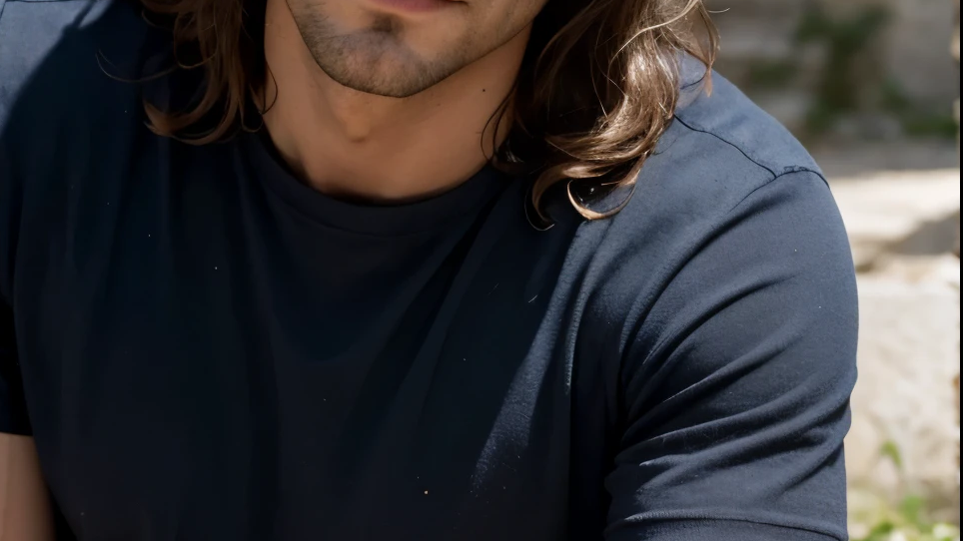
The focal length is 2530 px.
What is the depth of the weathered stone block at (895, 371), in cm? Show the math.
Opposite edges: (898, 258), (898, 499)
Actual size ≈ 34.0 cm
Size in pixels = 499 - 258 = 241 px
Distance from the camera = focal length × actual size / size in pixels = 2530 × 34.0 / 241 = 356.9 cm
